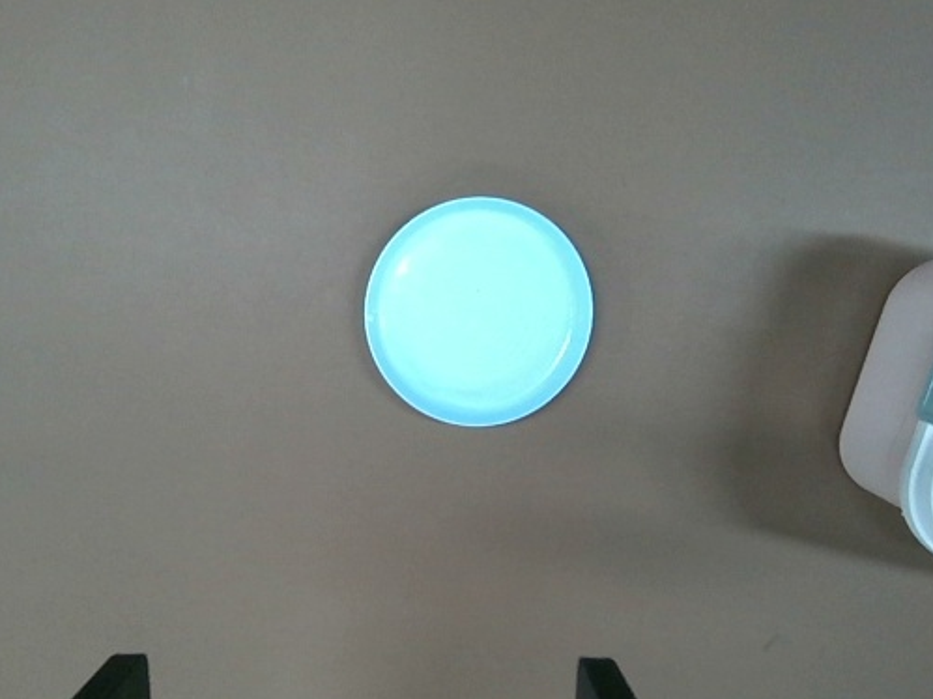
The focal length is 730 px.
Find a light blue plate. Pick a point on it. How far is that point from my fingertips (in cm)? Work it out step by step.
Where the fingertips would meet: pixel (362, 698), depth ≈ 16.4 cm
Light blue plate: pixel (479, 303), depth ≈ 60.1 cm
Forward = object depth - fingertip depth = 60.1 - 16.4 = 43.7 cm
Right of the fingertips ≈ 7.0 cm
Down from the fingertips ≈ -16.3 cm
Total distance = sqrt(forward^2 + right^2 + down^2) = sqrt(43.7^2 + 7.0^2 + (-16.3)^2) = 47.2 cm
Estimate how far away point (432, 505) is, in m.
0.64
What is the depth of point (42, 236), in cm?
61.3
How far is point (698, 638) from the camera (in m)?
0.65
